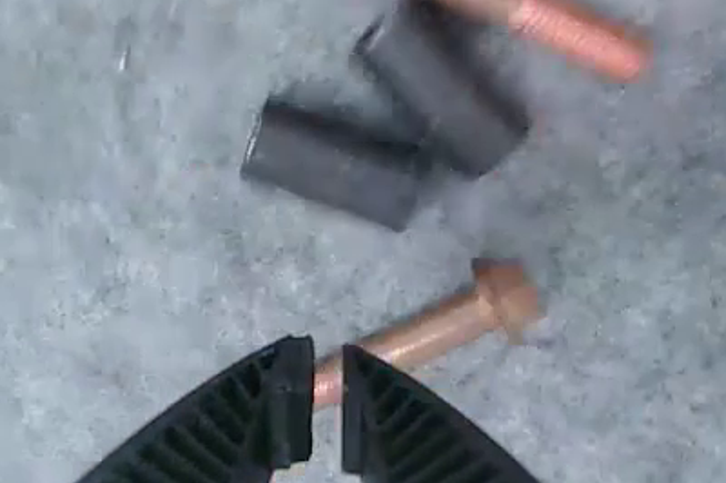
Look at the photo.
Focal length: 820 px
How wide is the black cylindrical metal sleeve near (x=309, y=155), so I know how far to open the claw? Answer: About 0.6 in
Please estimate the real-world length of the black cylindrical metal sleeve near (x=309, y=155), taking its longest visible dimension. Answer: About 1.3 in
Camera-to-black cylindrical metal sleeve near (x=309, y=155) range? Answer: About 6.1 in
